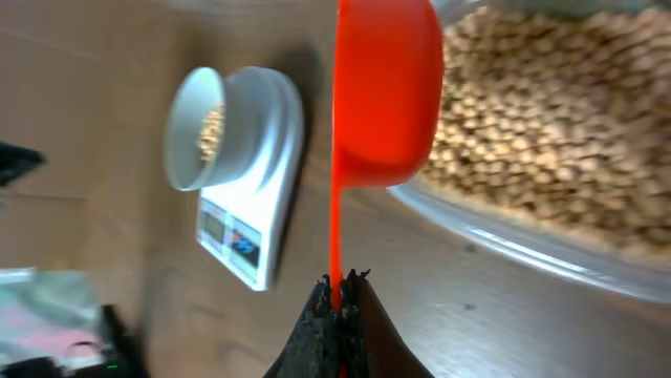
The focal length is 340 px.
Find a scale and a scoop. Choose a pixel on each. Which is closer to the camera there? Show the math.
Scale: at (243, 205), depth ≈ 36.3 cm
Scoop: at (388, 72), depth ≈ 8.7 cm
Compare the depths: 8.7 < 36.3
Closer: scoop
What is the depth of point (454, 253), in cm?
22.5
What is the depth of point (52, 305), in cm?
98.2
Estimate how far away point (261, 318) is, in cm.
36.0
